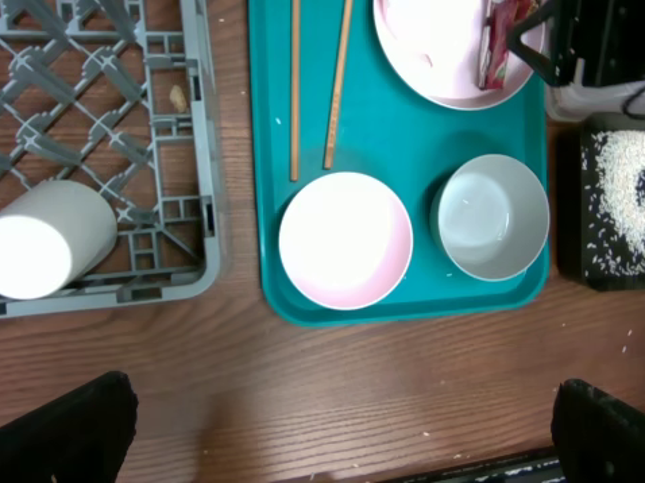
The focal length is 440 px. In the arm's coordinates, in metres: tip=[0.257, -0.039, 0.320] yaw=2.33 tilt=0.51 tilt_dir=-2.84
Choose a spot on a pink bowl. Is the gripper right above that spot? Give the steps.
Pink bowl: pixel (346, 238)
Where the gripper would land: (262, 275)
Error right in the image ≈ 0.077 m
Error up in the image ≈ 0.035 m
Image right, in the arm's axes = (cos(yaw), sin(yaw)) = (cos(2.33), sin(2.33)) = (-0.688, 0.725)
Image up, in the arm's axes = (-sin(yaw), cos(yaw)) = (-0.725, -0.688)
Move = error right × image right + error up × image up = 0.077 × (-0.688, 0.725) + 0.035 × (-0.725, -0.688) = (-0.078, 0.032) m
Goal = tip + move = (0.257, -0.039) + (-0.078, 0.032) = (0.179, -0.007) m
Length of the move = √((-0.078)² + 0.032²) = 0.084 m
Lined up (within 0.02 m)? 0.084 ≥ 0.02, so no
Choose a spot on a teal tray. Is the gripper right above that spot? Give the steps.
Teal tray: pixel (408, 139)
Where the gripper would land: (262, 275)
Error right in the image ≈ 0.144 m
Error up in the image ≈ 0.135 m
Image right, in the arm's axes = (cos(yaw), sin(yaw)) = (cos(2.33), sin(2.33)) = (-0.688, 0.725)
Image up, in the arm's axes = (-sin(yaw), cos(yaw)) = (-0.725, -0.688)
Move = error right × image right + error up × image up = 0.144 × (-0.688, 0.725) + 0.135 × (-0.725, -0.688) = (-0.197, 0.012) m
Goal = tip + move = (0.257, -0.039) + (-0.197, 0.012) = (0.060, -0.027) m
Length of the move = √((-0.197)² + 0.012²) = 0.197 m
Lined up (within 0.02 m)? 0.197 ≥ 0.02, so no
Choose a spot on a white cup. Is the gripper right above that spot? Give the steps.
White cup: pixel (49, 238)
Where the gripper would land: (262, 275)
Error right in the image ≈ -0.137 m
Error up in the image ≈ 0.033 m
Image right, in the arm's axes = (cos(yaw), sin(yaw)) = (cos(2.33), sin(2.33)) = (-0.688, 0.725)
Image up, in the arm's axes = (-sin(yaw), cos(yaw)) = (-0.725, -0.688)
Move = error right × image right + error up × image up = -0.137 × (-0.688, 0.725) + 0.033 × (-0.725, -0.688) = (0.070, -0.122) m
Goal = tip + move = (0.257, -0.039) + (0.070, -0.122) = (0.327, -0.161) m
Length of the move = √(0.070² + (-0.122)²) = 0.141 m
Lined up (within 0.02 m)? 0.141 ≥ 0.02, so no
